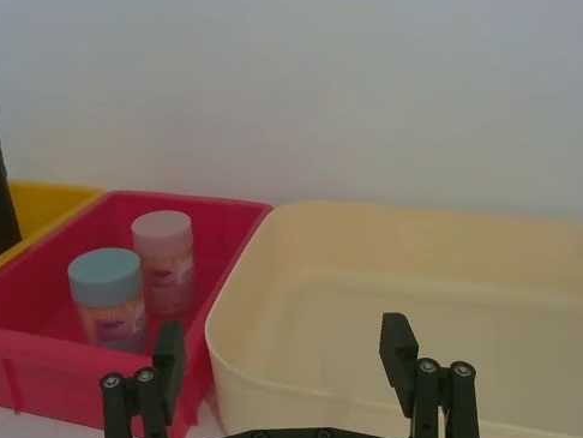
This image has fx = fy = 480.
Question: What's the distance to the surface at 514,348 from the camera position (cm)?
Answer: roughly 39.3 cm

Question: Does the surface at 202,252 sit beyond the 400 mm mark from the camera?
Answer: yep

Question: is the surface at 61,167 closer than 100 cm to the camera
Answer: yep

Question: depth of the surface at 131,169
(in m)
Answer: roughly 0.561 m

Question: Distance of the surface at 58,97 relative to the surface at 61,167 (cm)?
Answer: roughly 8.7 cm

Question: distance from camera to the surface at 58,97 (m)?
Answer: roughly 0.538 m

